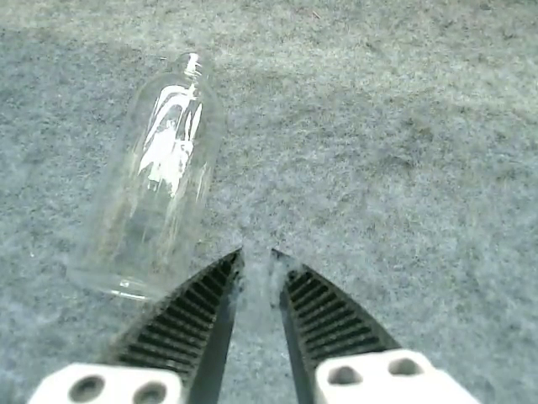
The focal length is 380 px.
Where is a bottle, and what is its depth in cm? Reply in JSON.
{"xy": [135, 252], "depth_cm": 16.6}
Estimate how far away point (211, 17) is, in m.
0.224
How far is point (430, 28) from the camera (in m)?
0.233
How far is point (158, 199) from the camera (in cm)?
17.7
